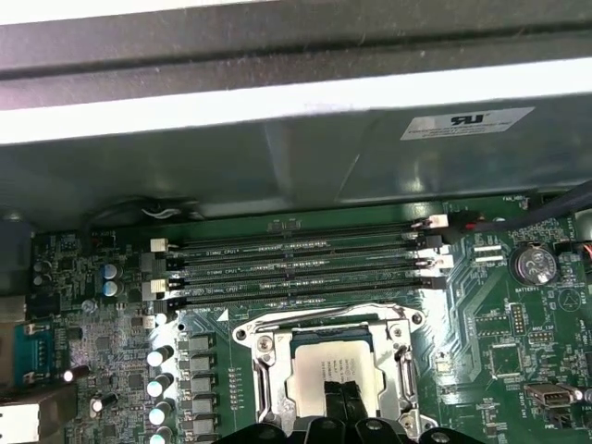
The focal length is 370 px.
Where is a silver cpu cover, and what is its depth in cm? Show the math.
Location: (302, 349)
Opposite edges: (254, 384), (414, 369)
Size in pixels = √((414 − 254)² + (384 − 369)²) = 161 px
Physical size ≈ 8.2 cm
Depth = focal length × physical size ÷ size in pixels = 370 × 8.2 ÷ 161 = 18.8 cm
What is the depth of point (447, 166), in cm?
14.2
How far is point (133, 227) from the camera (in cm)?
20.3
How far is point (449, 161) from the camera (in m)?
0.134
